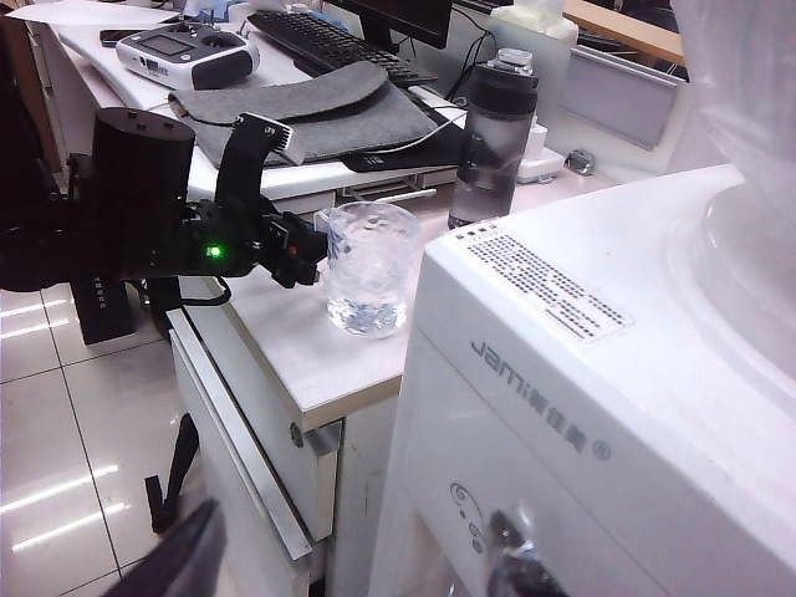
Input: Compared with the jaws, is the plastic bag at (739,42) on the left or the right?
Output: For alignment with the plastic bag at (739,42), the direction of travel is right.
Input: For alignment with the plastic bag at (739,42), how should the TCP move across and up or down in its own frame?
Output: The sideways and vertical offset from the gripper's axis to the plastic bag at (739,42) is 0.106 m right and 0.058 m up.
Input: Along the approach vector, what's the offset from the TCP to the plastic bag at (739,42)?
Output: The fingertips would come level with the plastic bag at (739,42) after a forward move of 0.124 m.
